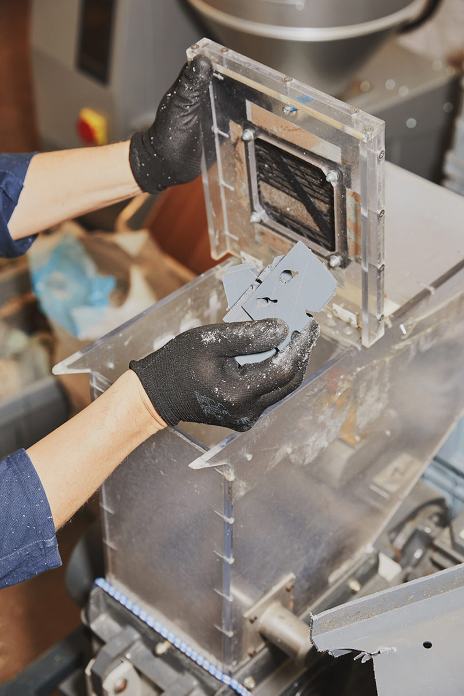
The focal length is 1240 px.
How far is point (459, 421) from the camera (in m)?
1.642
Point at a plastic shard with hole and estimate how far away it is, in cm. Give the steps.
Pixel: (278, 293)
Opposite edges: (224, 318), (328, 271)
Size in pixels = sqrt((328 - 224)^2 + (318 - 271)^2) = 114 px
True size ≈ 12.1 cm
Depth = focal length * true size / size in pixels = 1240 * 12.1 / 114 = 131.6 cm
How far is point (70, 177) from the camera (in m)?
1.670
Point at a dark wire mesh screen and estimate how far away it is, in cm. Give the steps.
Pixel: (295, 194)
Opposite edges: (255, 141), (334, 250)
Size in pixels = sqrt((334 - 255)^2 + (250 - 141)^2) = 135 px
True size ≈ 15.1 cm
Depth = focal length * true size / size in pixels = 1240 * 15.1 / 135 = 138.7 cm
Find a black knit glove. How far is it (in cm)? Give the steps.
Pixel: (220, 377)
Opposite edges: (145, 390), (310, 352)
Size in pixels = sqrt((310 - 145)^2 + (390 - 352)^2) = 169 px
True size ≈ 17.7 cm
Depth = focal length * true size / size in pixels = 1240 * 17.7 / 169 = 129.9 cm
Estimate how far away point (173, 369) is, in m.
1.320
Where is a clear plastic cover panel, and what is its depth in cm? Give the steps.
Pixel: (296, 181)
Opposite edges: (204, 39), (382, 333)
Size in pixels = sqrt((382 - 204)^2 + (333 - 39)^2) = 344 px
True size ≈ 38.0 cm
Depth = focal length * true size / size in pixels = 1240 * 38.0 / 344 = 137.0 cm
